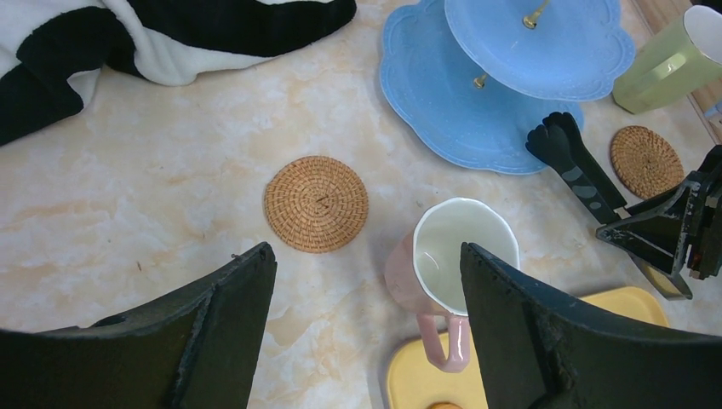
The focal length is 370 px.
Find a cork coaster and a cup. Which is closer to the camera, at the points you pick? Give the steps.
Cork coaster: at (317, 198), depth ≈ 35.7 cm
Cup: at (678, 63), depth ≈ 39.6 cm
Depths: 35.7 < 39.6
Closer to the camera: cork coaster
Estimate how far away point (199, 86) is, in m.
0.37
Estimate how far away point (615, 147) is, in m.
0.46
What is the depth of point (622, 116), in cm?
49.3
